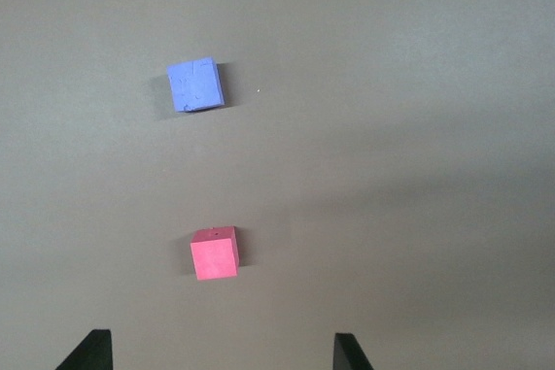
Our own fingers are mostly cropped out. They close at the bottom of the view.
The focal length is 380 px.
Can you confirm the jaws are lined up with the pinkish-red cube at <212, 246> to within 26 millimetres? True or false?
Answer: false
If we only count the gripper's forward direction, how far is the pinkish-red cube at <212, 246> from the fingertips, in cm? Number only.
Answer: 37.9
